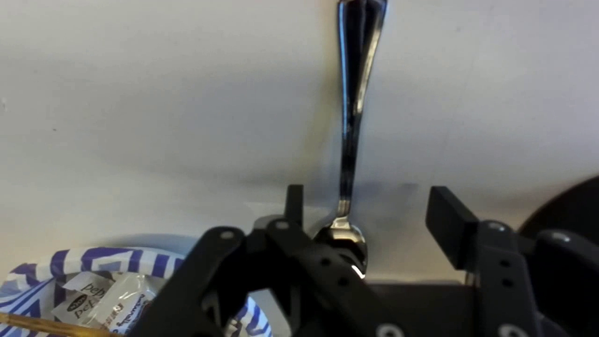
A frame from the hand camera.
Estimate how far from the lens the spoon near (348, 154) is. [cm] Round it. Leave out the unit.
17
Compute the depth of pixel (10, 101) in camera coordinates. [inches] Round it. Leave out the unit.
6
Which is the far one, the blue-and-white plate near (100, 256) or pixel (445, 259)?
pixel (445, 259)
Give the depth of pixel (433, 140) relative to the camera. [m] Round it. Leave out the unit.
0.17
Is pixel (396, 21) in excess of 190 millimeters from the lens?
No
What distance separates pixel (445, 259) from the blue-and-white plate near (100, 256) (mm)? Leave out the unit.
190
